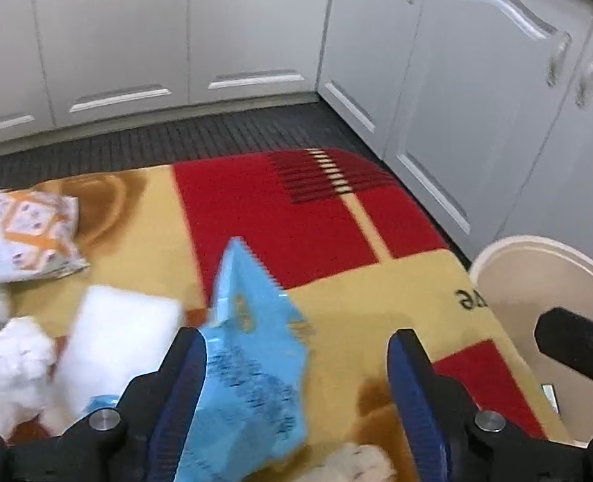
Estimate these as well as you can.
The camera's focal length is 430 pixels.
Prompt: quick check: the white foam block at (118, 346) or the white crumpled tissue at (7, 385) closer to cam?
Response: The white crumpled tissue.

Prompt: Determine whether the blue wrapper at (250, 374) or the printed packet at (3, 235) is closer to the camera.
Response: The blue wrapper.

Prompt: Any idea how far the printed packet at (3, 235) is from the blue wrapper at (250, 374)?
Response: 7.7 inches.

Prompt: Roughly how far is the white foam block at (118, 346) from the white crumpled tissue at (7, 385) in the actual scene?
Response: 2.5 inches.

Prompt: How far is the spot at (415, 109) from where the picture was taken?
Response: 40.4 inches.

